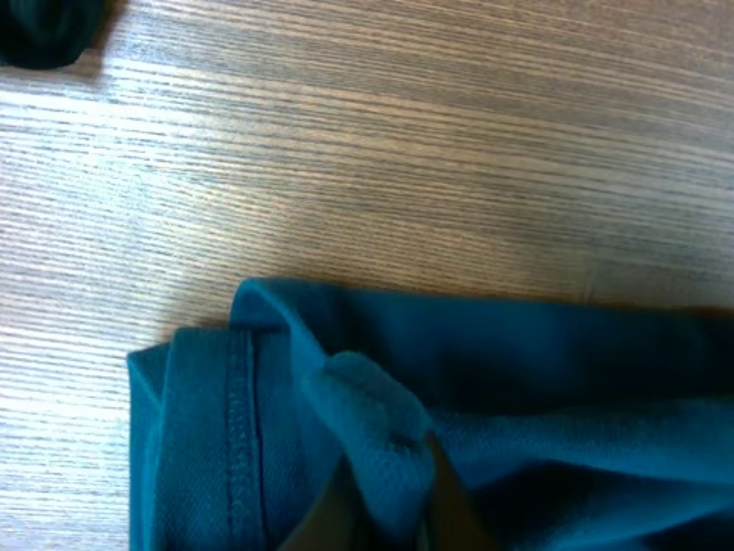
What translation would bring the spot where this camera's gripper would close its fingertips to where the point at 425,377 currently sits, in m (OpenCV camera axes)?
(0.016, 0.003, 0.084)

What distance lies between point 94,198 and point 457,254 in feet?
0.416

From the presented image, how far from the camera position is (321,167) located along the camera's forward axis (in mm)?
173

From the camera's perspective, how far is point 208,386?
140 mm

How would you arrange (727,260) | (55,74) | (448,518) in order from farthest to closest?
(727,260)
(55,74)
(448,518)

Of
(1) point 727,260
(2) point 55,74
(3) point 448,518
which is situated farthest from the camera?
(1) point 727,260

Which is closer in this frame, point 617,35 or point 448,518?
point 448,518

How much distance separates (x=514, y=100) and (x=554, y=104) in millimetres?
15

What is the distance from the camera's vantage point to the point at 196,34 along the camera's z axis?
0.531 feet

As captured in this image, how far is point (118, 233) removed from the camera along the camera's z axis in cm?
17.5

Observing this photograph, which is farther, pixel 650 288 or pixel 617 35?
pixel 650 288

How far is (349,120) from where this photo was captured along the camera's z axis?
0.557 feet

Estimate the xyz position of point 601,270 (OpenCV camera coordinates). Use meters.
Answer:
(0.091, -0.002, 0.187)

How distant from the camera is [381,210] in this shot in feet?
0.581

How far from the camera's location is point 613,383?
0.187 metres

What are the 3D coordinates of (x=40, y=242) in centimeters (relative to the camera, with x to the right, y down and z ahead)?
(-11.0, -1.1, 17.4)

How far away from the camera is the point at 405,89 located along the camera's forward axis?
0.553ft

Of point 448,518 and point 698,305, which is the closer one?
point 448,518

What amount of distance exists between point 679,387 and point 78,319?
0.750 feet

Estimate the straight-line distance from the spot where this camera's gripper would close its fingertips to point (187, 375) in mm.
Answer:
73

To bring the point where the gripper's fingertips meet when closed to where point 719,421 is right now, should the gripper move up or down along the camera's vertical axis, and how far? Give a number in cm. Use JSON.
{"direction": "down", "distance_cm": 2.0}

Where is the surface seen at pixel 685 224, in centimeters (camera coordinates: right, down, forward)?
(12.4, -2.0, 18.4)

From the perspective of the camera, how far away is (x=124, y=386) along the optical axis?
187 millimetres

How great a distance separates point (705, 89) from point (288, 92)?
0.493 ft

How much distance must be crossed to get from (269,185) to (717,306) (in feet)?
0.600

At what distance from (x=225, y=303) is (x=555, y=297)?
0.407 ft

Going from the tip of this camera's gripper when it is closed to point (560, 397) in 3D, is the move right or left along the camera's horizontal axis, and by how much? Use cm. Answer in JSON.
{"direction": "right", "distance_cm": 6.9}
